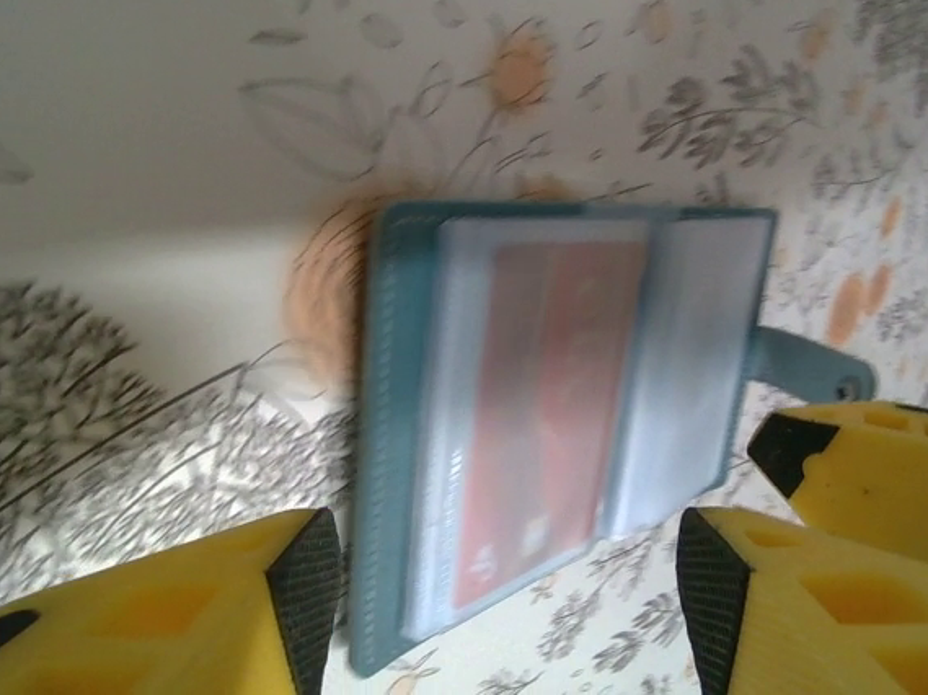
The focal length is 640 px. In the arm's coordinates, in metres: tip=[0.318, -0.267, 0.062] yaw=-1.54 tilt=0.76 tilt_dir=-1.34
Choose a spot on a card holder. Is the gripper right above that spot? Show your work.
Card holder: at (565, 351)
Where the gripper would land: (364, 438)
Offset right in the picture ≈ 0.052 m
Offset up in the picture ≈ 0.004 m
Picture right, in the arm's axes = (cos(yaw), sin(yaw)) = (cos(-1.54), sin(-1.54)) = (0.031, -1.000)
Picture up, in the arm's axes = (-sin(yaw), cos(yaw)) = (1.000, 0.031)
Move = offset right * picture right + offset up * picture up = 0.052 * (0.031, -1.000) + 0.004 * (1.000, 0.031) = (0.006, -0.052) m
New position = tip + move = (0.318, -0.267) + (0.006, -0.052) = (0.324, -0.319) m
Length of the move = sqrt(0.006^2 + (-0.052)^2) = 0.052 m
Lined up (within 0.02 m)? 0.052 >= 0.02, so no
